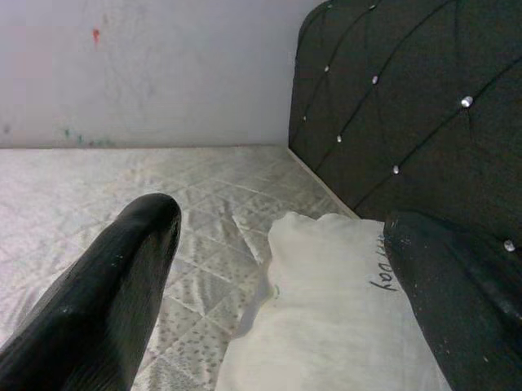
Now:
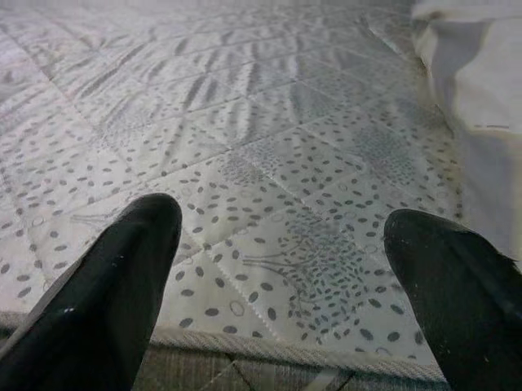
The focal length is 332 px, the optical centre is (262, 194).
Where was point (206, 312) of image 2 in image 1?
out of view
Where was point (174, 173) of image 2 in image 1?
out of view
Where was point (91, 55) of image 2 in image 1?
out of view
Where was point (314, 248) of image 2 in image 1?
out of view
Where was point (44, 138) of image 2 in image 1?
out of view
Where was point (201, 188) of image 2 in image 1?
out of view
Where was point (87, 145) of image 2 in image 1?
out of view
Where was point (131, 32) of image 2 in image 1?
out of view
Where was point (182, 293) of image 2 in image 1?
out of view
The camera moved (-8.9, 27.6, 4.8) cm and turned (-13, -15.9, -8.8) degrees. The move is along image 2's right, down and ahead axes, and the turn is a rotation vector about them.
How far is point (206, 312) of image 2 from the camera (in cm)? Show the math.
In image 1: out of view, so can't triangulate
Depth: about 21.5 cm
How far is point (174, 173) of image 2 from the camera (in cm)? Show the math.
In image 1: out of view, so can't triangulate
Depth: about 32.1 cm
